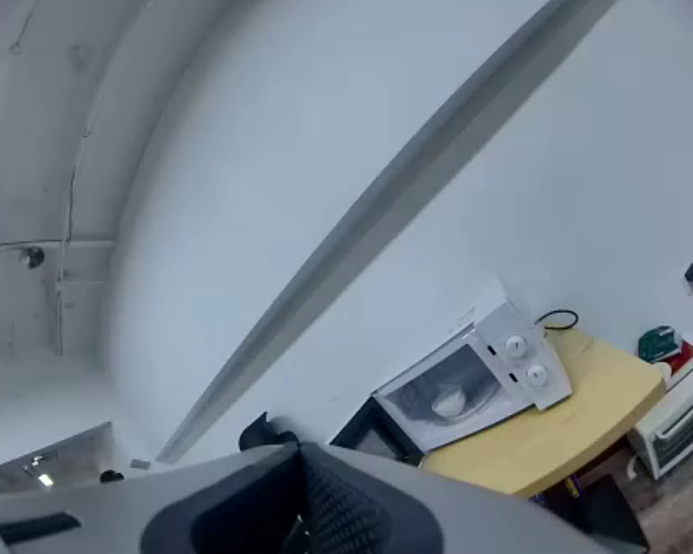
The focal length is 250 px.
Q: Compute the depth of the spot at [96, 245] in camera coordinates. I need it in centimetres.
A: 155.5
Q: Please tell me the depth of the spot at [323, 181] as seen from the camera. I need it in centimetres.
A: 98.6
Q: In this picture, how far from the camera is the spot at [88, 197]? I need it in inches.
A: 52.3
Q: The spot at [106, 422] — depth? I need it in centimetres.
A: 164.2
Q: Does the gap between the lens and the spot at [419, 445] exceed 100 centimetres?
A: no
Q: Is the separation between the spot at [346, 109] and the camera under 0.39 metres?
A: no
